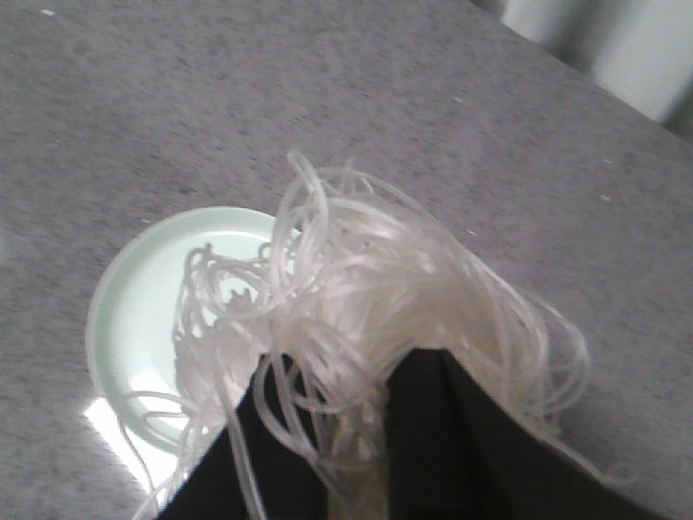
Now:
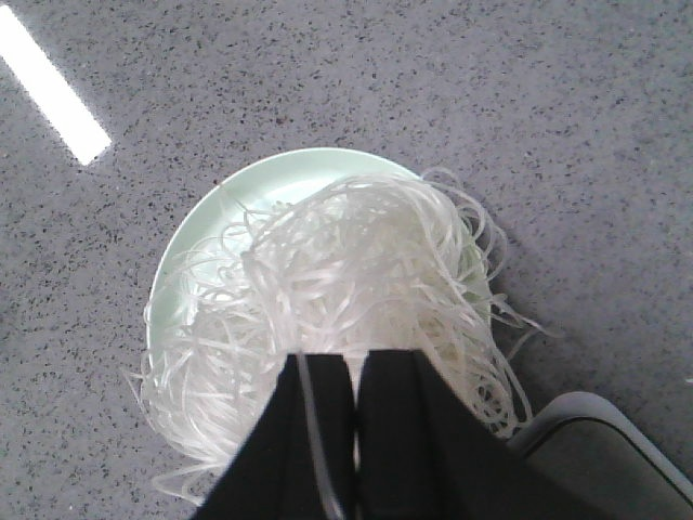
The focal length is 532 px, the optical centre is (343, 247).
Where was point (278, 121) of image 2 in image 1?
[183, 191]
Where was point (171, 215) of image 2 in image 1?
[100, 263]
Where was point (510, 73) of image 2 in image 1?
[345, 155]
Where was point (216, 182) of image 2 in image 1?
[135, 236]
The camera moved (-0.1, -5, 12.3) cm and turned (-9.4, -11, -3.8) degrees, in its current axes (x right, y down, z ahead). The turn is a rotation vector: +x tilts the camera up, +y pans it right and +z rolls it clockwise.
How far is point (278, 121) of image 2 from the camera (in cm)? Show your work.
Match in image 1: (183, 191)
Lens distortion: small
Without the rotation = (183, 191) rotated by (9.4, 11, 3.8) degrees = (293, 97)
Shift in y = 97 - 121 = -24 px
Pixels from centre = 97 - 247 = -150 px
Depth = (focal length × move down - pixels from centre × move ahead) / shift = (532 × (-5) - (-150) × 12.3) / (-24) = (-2660 - (-1845)) / (-24) = -815 / (-24) = 34.0 cm
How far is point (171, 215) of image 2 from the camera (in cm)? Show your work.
Match in image 1: (100, 263)
Lens distortion: small
Without the rotation = (100, 263) rotated by (9.4, 11, 3.8) degrees = (215, 165)
Shift in y = 165 - 215 = -50 px
Pixels from centre = 165 - 247 = -82 px
Depth = (focal length × move down - pixels from centre × move ahead) / shift = (532 × (-5) - (-82) × 12.3) / (-50) = (-2660 - (-1008.6)) / (-50) = -1651.4 / (-50) = 33.0 cm
